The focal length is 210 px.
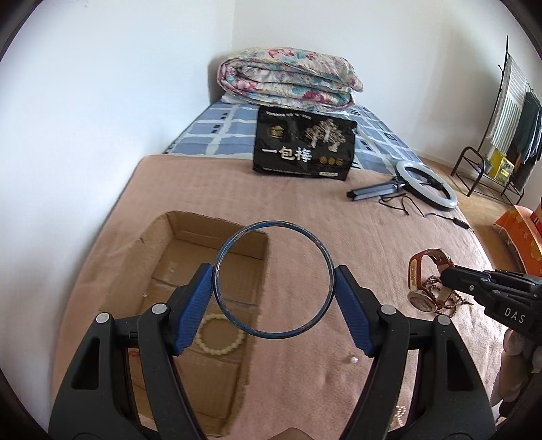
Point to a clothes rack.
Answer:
[500, 89]

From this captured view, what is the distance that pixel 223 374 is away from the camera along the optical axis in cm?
18.5

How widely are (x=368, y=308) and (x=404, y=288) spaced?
0.30 meters

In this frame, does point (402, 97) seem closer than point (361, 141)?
No

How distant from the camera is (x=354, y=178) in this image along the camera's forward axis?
0.51 metres

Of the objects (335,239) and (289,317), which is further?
(335,239)

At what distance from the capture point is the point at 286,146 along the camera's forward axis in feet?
1.45

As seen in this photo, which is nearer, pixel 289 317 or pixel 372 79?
pixel 289 317

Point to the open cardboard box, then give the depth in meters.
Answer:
[176,223], 0.296 meters

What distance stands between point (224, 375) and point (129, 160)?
48.0 cm

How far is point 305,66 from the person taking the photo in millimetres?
801

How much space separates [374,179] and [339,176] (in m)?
0.12

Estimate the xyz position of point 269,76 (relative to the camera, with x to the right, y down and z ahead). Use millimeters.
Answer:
(-10, -667, 863)

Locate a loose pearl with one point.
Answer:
(353,360)

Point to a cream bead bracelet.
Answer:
(222, 338)

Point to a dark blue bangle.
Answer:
[237, 321]

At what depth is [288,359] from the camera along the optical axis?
0.21 metres

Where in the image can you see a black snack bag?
[303,149]

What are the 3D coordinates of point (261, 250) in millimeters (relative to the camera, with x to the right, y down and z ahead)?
(-15, 53, 296)

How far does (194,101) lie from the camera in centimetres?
75.2

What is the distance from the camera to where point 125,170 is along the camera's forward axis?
1.299 feet

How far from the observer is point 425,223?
41.6 centimetres

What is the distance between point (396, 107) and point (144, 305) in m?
1.91
